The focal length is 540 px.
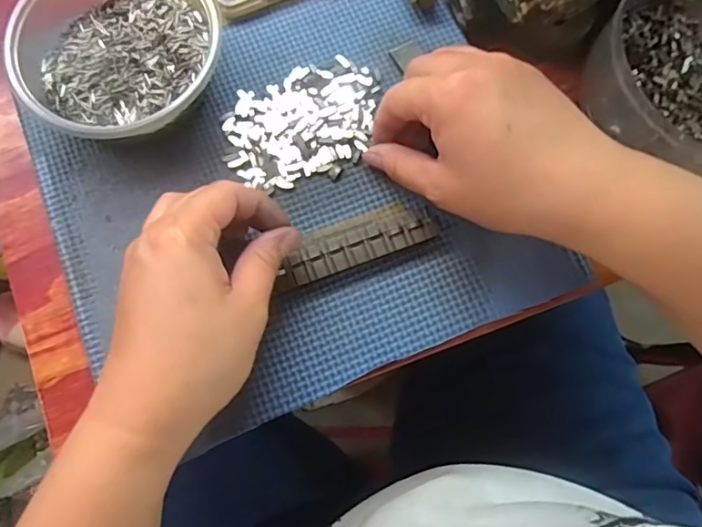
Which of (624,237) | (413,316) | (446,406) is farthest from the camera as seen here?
(446,406)

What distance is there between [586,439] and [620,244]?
0.210 metres

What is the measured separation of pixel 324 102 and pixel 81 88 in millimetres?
140

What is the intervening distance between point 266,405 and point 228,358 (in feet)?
0.222

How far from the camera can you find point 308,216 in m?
0.311

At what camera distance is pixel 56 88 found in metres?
0.293

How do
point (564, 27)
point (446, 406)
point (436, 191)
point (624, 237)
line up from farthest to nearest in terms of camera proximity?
point (446, 406)
point (564, 27)
point (436, 191)
point (624, 237)

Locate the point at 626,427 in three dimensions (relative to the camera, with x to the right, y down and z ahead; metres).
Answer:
(0.199, 0.120, 0.416)

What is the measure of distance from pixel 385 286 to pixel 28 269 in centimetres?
20.9

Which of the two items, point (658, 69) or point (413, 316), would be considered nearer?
point (413, 316)

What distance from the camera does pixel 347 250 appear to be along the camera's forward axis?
295mm

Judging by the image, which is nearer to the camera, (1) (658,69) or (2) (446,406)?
(1) (658,69)

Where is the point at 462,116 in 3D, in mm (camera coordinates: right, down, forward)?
(48, -64, 245)

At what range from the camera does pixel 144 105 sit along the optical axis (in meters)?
0.292

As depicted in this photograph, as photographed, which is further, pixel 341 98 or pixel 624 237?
pixel 341 98

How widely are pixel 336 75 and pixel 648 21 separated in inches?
7.96

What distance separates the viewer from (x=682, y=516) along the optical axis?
0.407 meters

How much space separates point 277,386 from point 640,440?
0.956ft

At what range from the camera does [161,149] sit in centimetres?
31.9

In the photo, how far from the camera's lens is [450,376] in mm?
453

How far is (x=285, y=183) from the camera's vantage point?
31.3 cm

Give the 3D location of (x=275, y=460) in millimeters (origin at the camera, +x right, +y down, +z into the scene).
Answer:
(-63, 161, 436)

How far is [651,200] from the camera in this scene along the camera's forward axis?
24.4 cm
